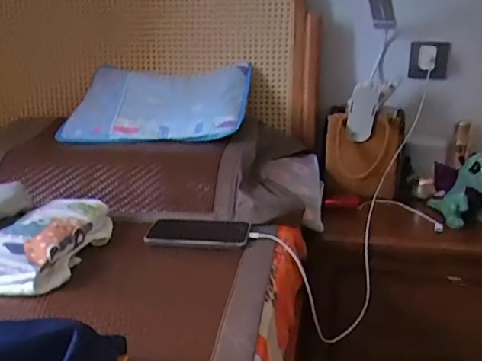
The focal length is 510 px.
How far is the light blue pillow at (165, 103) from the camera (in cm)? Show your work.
Edges: (76, 107), (247, 103)
Actual size across the view: about 38.1 cm
Size in pixels = sqrt((247 - 76)^2 + (107 - 103)^2) = 171 px
Distance from the camera = focal length * actual size / size in pixels = 510 * 38.1 / 171 = 113.6 cm
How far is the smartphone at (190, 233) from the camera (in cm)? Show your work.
Edges: (146, 233), (248, 236)
Actual size across the view: about 16.4 cm
Size in pixels = sqrt((248 - 146)^2 + (236 - 233)^2) = 102 px
Distance from the camera = focal length * actual size / size in pixels = 510 * 16.4 / 102 = 82.0 cm
